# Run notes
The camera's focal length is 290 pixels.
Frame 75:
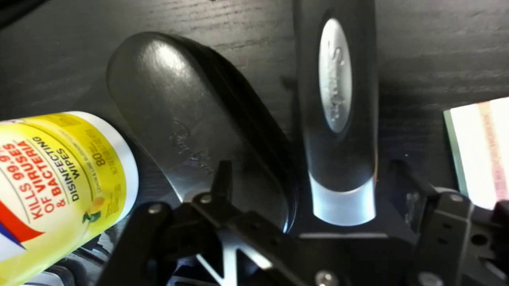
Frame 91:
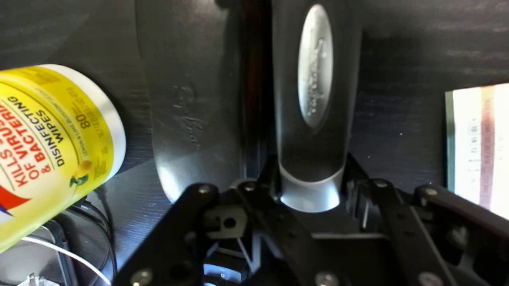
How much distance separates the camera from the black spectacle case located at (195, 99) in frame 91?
0.163 m
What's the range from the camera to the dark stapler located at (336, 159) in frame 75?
0.131 m
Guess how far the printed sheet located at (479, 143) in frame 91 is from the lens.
0.171 m
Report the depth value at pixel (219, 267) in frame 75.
0.105 m
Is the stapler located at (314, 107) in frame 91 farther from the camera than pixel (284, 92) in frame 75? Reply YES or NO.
NO
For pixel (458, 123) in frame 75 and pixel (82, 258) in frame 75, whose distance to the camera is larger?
pixel (82, 258) in frame 75
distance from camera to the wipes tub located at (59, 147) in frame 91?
0.181 m
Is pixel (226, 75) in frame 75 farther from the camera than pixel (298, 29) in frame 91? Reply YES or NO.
YES
